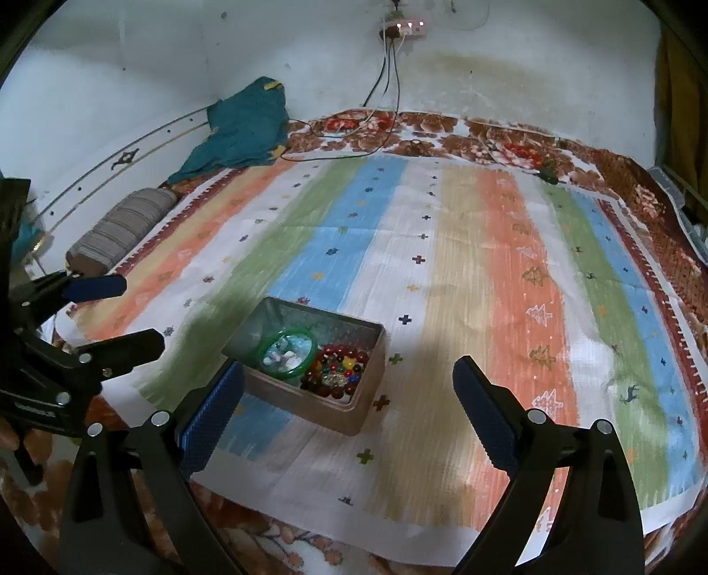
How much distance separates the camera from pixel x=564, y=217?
approximately 47.3 centimetres
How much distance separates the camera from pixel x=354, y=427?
approximately 22.2 centimetres
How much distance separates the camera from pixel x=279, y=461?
approximately 19.5 centimetres
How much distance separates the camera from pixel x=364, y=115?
approximately 93.8 centimetres
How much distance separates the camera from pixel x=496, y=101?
approximately 72.7 centimetres
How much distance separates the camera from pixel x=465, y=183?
approximately 58.7 centimetres
